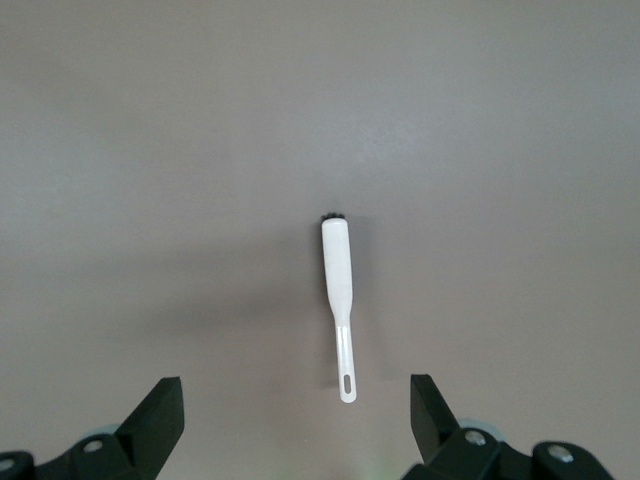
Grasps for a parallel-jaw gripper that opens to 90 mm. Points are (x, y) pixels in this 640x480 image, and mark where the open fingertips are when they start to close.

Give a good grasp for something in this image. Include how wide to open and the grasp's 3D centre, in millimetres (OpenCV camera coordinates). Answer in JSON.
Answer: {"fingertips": [[324, 303], [358, 301]], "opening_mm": 54, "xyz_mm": [29, 96, 610]}

